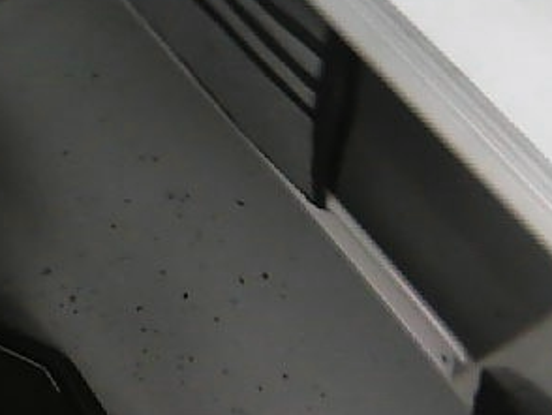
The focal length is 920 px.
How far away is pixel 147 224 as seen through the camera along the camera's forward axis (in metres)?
1.143

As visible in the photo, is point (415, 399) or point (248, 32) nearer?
point (248, 32)

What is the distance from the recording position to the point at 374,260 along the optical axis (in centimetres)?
68.6

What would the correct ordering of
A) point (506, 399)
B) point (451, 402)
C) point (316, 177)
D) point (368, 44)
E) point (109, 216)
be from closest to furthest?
point (506, 399) < point (368, 44) < point (316, 177) < point (451, 402) < point (109, 216)

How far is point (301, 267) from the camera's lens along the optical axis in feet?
3.653

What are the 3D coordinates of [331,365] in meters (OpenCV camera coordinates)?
(0.063, 0.183, 1.081)

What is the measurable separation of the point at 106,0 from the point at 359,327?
1.812 ft

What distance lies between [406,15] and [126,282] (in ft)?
2.829

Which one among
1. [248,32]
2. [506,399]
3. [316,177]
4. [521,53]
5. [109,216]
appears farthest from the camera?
[109,216]

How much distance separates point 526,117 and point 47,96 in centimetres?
99.6

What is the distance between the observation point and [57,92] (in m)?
1.203

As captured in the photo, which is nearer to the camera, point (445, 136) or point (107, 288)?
point (445, 136)

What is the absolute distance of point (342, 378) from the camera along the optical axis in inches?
42.38

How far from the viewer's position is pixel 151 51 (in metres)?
1.209

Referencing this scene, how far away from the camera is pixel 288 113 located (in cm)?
57.8

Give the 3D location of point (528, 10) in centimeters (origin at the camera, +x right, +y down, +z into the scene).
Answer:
(7.4, -5.8, 28.0)

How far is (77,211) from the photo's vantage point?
115.5cm

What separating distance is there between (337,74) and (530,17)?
0.661 feet

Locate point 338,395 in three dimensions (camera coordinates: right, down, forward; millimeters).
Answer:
(71, 215, 1071)

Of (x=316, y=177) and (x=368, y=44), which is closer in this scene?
(x=368, y=44)

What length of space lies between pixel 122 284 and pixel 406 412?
36.6 centimetres

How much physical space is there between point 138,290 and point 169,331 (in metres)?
0.066

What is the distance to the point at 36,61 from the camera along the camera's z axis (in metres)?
1.216
